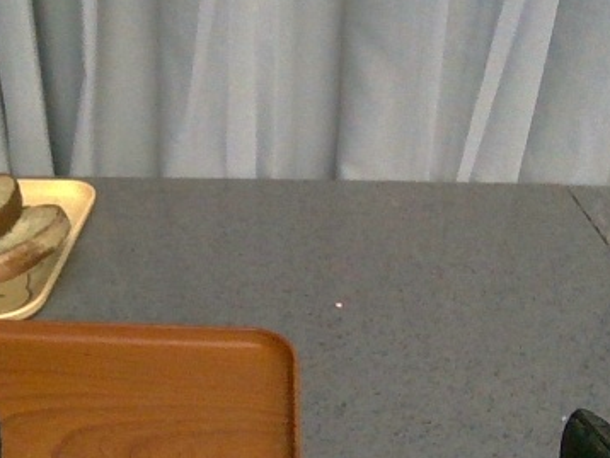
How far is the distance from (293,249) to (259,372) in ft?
0.549

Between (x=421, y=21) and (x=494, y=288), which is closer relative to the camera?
(x=494, y=288)

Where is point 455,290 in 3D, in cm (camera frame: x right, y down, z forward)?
(12.0, 5.0, 56.3)

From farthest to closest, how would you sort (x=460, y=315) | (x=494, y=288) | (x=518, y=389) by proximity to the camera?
(x=494, y=288)
(x=460, y=315)
(x=518, y=389)

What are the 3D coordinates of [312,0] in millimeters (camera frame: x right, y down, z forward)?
(6, -211, 649)

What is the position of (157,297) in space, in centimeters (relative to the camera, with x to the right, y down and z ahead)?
(-11.7, 5.4, 53.0)

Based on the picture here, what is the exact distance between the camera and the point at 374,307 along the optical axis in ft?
1.753

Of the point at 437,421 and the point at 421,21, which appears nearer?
the point at 437,421

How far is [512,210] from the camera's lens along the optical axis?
27.08 inches

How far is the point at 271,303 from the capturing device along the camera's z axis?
53.1 centimetres

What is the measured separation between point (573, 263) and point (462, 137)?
0.166 meters

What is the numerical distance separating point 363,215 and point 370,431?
282mm

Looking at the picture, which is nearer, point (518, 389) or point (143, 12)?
point (518, 389)

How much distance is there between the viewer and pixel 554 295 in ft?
1.850

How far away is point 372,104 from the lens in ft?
2.198

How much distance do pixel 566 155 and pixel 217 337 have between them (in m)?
0.421

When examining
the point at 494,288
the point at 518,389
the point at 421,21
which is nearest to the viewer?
the point at 518,389

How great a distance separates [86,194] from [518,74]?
1.395 ft

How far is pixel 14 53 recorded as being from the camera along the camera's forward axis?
634mm

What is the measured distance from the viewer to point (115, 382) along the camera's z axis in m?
0.442

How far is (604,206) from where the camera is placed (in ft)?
2.309

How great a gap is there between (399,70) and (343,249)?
17.5 cm

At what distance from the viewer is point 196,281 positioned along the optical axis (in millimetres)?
552
